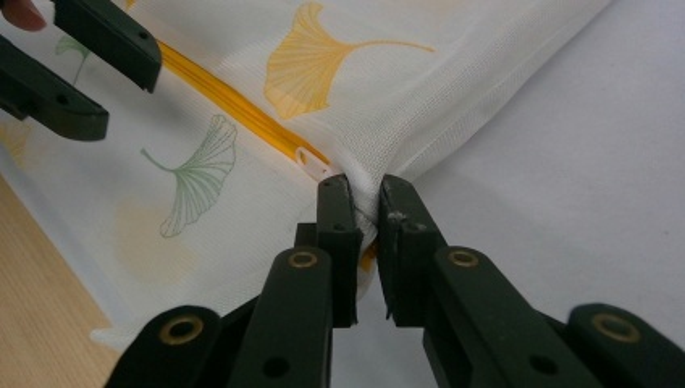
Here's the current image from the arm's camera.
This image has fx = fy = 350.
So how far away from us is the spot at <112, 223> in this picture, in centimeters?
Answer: 17 cm
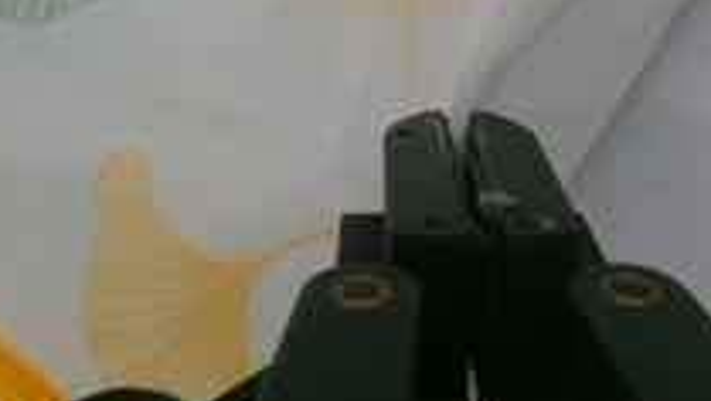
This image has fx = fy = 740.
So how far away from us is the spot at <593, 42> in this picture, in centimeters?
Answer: 11 cm
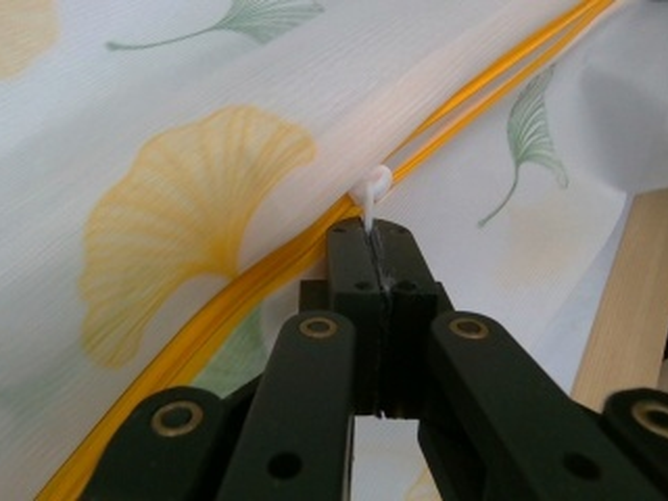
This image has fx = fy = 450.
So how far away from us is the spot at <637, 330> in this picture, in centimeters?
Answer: 23 cm
